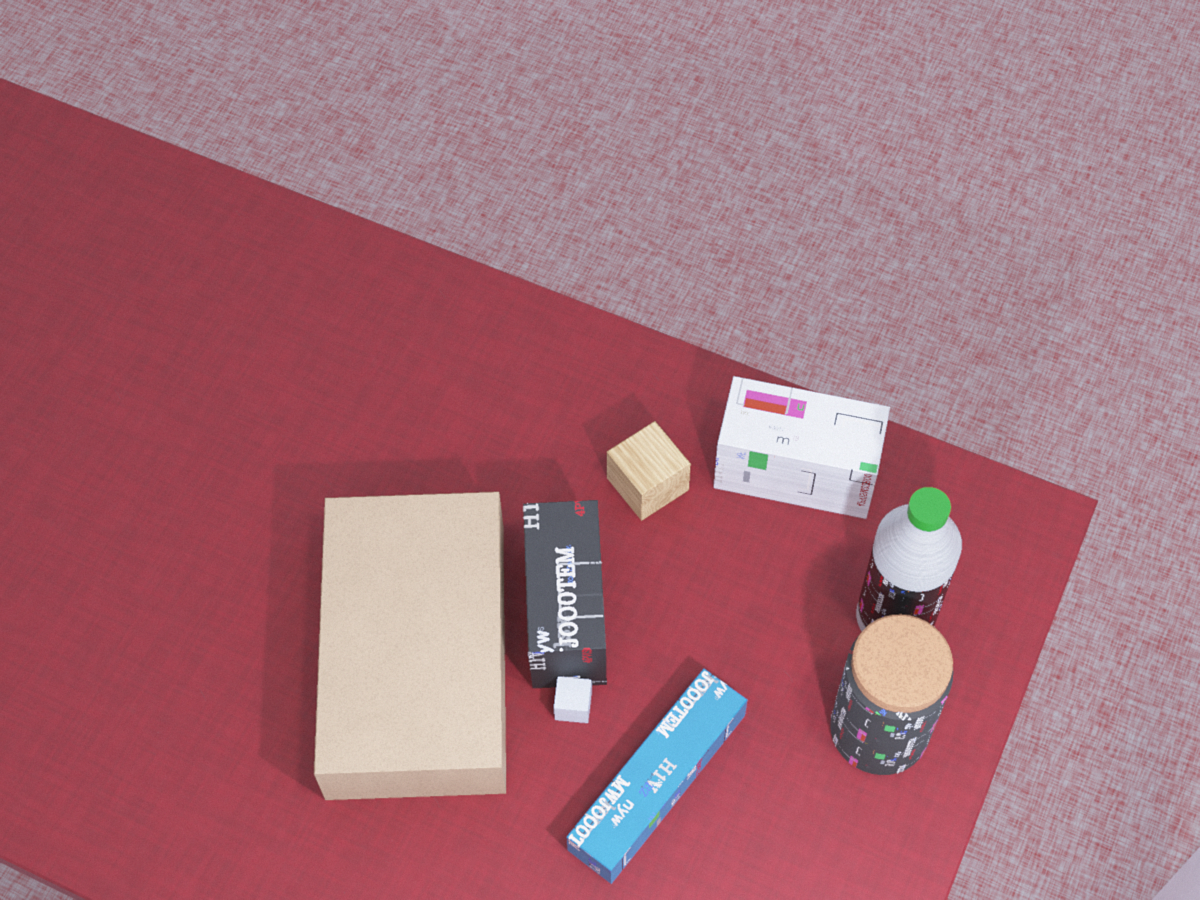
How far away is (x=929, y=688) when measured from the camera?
4.495ft

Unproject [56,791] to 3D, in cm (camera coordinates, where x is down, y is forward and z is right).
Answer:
(26.8, 149.5, -42.7)

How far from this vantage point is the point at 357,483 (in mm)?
1622

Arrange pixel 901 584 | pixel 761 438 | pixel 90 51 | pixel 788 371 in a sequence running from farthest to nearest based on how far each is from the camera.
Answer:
1. pixel 90 51
2. pixel 788 371
3. pixel 761 438
4. pixel 901 584

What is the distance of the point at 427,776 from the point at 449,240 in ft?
4.93

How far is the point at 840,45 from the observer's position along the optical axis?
300.9 cm

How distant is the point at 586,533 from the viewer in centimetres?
151.1

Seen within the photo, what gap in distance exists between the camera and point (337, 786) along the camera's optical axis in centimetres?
146.1

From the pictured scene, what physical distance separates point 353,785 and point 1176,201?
1862mm

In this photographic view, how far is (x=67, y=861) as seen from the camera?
1.47m

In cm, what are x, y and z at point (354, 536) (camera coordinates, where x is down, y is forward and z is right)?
(6.9, 152.8, -19.7)

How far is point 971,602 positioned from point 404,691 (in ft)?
1.54

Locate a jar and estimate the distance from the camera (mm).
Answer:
(891, 694), 1368 mm

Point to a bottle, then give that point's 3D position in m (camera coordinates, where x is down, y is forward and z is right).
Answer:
(911, 560), at (0.082, 1.412, 0.231)

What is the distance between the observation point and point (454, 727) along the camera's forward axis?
1.45 m

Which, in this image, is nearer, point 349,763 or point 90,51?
point 349,763

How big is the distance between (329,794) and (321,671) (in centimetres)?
9.6

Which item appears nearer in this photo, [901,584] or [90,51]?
[901,584]

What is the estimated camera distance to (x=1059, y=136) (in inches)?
114.91
